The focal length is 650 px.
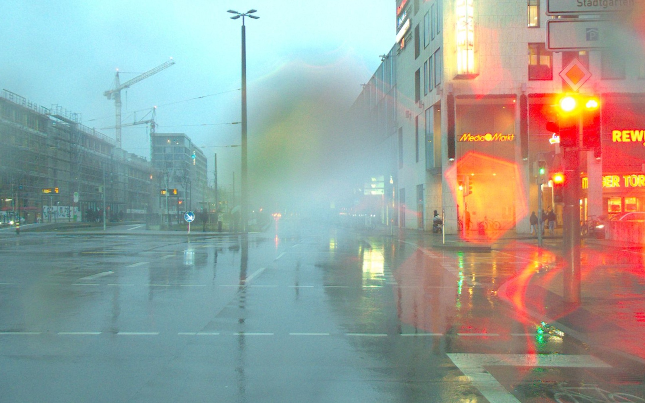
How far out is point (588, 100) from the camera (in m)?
45.6

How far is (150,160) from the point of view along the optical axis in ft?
127

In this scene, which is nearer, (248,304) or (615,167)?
(248,304)

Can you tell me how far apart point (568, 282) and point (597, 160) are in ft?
125

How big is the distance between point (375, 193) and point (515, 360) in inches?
1978

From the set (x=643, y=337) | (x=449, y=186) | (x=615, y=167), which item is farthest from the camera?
(x=615, y=167)

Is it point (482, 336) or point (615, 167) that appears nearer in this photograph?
point (482, 336)

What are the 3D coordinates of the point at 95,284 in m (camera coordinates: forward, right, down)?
(12.66, -4.44, 1.56)

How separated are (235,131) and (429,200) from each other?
1833cm

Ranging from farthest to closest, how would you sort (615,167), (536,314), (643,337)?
(615,167)
(536,314)
(643,337)

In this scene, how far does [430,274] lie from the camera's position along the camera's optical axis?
5101 centimetres

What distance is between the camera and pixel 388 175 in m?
56.8

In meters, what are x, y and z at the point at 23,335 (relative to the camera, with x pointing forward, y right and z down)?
(7.77, -3.59, 1.53)

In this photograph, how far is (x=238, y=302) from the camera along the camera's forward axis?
34.3 feet

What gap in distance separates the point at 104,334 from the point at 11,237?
37.3 metres

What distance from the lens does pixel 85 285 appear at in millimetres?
12594

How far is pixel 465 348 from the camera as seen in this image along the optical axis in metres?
7.27

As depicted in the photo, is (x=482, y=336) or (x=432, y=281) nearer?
(x=482, y=336)

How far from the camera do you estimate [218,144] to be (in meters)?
39.5

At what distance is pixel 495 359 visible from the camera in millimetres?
6685

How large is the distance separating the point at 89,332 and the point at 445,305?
129ft

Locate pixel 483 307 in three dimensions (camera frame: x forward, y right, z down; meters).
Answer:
(48.42, 12.05, 7.56)

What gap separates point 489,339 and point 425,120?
44.6 metres
